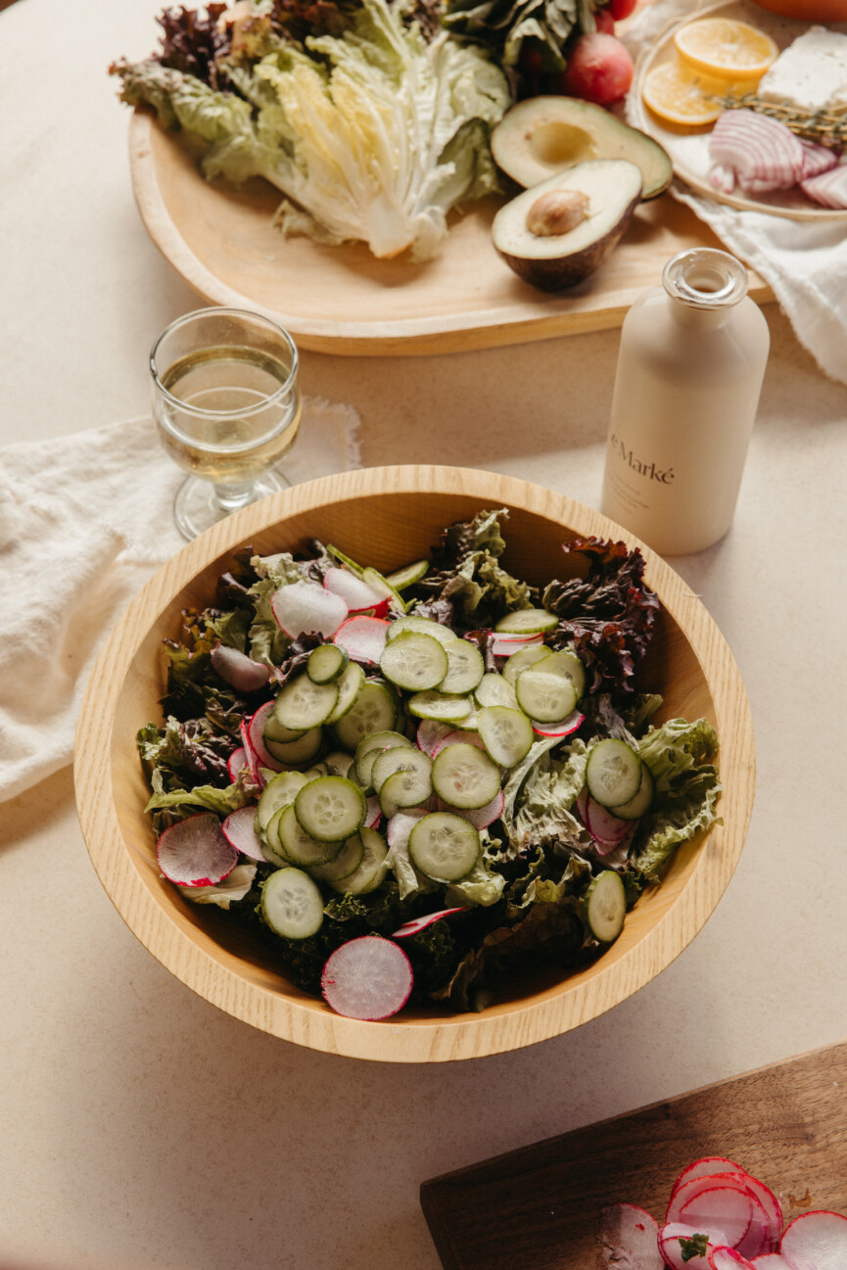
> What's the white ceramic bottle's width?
Approx. 6.4 cm.
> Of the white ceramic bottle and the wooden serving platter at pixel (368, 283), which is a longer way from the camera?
The wooden serving platter.
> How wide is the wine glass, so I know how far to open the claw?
Approx. 7.3 cm.
